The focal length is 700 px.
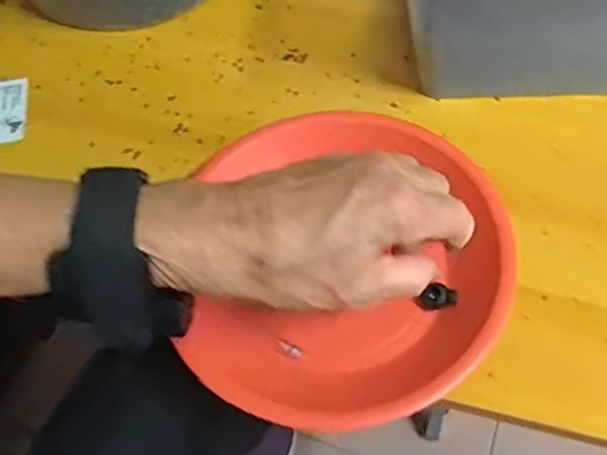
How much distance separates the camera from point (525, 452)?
0.819 m

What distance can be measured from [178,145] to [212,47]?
0.298 ft

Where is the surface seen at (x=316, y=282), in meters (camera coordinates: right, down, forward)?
(0.007, 0.022, 0.290)

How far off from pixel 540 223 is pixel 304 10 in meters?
0.257

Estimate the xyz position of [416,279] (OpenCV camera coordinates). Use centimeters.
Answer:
(5.3, 2.4, 32.2)

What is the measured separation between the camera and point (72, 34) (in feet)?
1.768

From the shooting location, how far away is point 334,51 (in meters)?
0.510

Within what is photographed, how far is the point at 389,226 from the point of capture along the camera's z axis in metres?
0.292

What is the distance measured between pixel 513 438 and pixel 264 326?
548 millimetres

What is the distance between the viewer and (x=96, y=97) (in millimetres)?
513

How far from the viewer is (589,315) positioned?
391 millimetres

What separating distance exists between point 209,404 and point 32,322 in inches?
20.70

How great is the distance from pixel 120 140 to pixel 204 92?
0.225 ft

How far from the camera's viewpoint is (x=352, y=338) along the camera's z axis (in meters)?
0.396

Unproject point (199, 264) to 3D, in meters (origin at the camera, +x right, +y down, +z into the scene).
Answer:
(-0.040, 0.014, 0.280)

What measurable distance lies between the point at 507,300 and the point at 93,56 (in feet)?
1.160

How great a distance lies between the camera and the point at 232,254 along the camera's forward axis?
0.283 metres

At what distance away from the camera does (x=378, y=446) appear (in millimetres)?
834
